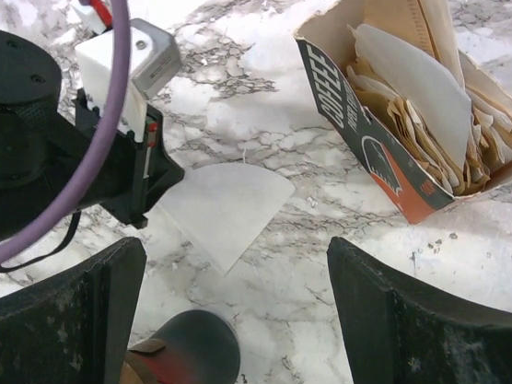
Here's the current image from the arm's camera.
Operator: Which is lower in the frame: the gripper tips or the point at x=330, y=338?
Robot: The point at x=330, y=338.
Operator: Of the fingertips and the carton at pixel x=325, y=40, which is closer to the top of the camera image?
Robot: The carton at pixel x=325, y=40.
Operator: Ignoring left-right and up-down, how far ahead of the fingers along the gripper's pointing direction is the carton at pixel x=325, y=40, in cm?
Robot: 14.6cm forward.
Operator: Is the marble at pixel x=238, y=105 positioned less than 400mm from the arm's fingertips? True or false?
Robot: true
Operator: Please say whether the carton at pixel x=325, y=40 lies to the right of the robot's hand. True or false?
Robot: true
